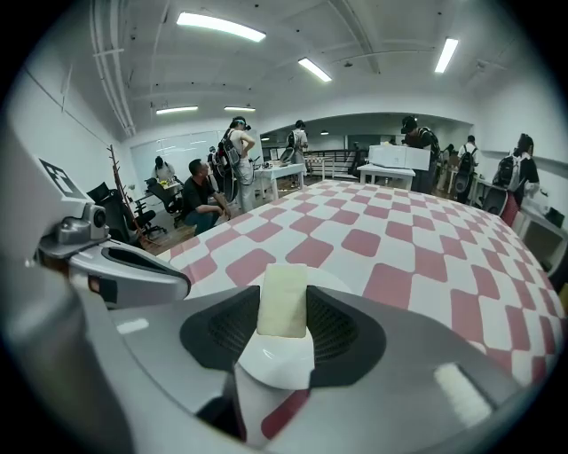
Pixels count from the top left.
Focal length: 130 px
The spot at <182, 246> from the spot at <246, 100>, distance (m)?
6.45
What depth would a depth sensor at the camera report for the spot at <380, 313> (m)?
0.06
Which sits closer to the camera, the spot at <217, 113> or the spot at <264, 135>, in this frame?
spot at <217, 113>
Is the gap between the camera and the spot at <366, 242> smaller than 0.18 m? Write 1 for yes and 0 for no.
0
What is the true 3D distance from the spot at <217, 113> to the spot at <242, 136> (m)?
4.25
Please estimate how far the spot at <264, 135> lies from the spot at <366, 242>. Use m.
6.34
